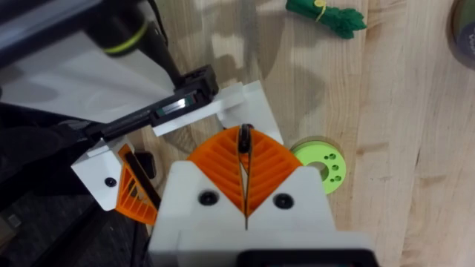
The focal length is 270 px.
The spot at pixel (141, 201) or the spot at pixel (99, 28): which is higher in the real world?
The spot at pixel (99, 28).
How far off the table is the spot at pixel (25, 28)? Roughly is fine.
30 cm.
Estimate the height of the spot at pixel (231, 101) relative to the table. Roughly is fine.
19 cm.
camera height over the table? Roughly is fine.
38 cm.
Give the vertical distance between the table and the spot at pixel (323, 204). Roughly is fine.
29 cm.
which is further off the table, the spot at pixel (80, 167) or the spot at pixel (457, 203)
The spot at pixel (80, 167).
